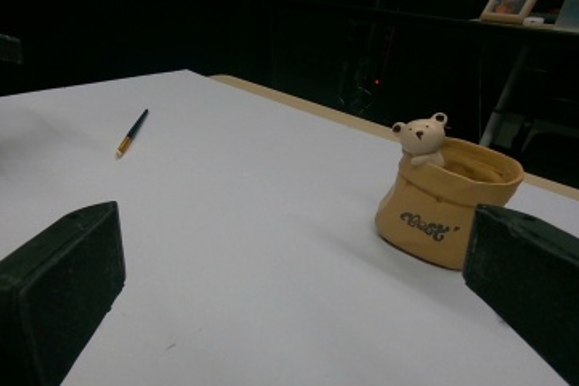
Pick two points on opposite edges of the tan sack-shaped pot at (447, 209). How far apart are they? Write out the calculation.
Real size ≈ 9.8 cm
Edges: (396, 247), (464, 142)
Apparent size = sqrt((464 - 396)^2 + (247 - 142)^2) = 125 px
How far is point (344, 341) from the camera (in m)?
0.204
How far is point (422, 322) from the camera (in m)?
0.218
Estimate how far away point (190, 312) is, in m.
0.216
